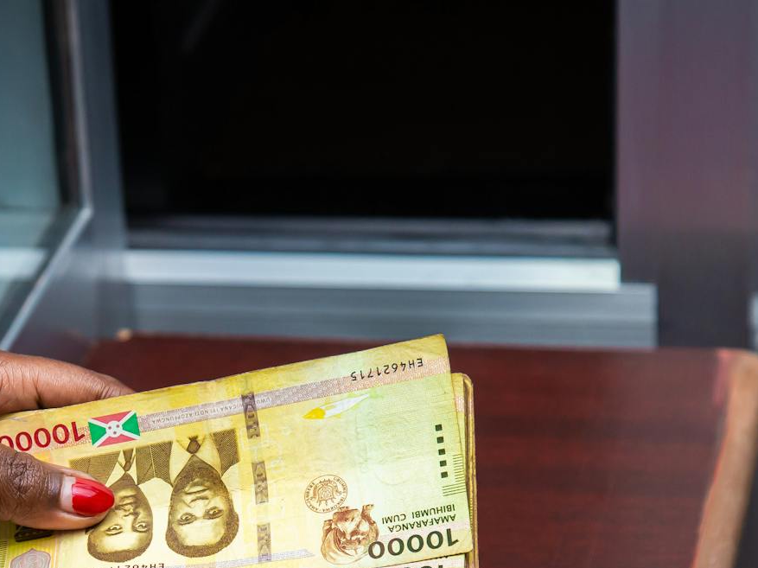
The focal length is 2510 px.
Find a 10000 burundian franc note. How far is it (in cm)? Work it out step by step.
Location: (246, 478)
Endpoints: (1, 532), (459, 435)
Span in pixels = √((459 − 1)² + (532 − 435)²) = 468 px
True span ≈ 13.5 cm
Distance = focal length × true span ÷ span in pixels = 2510 × 13.5 ÷ 468 = 72.4 cm
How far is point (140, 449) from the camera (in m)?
0.74
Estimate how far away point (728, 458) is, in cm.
84.8
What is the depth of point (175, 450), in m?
0.73
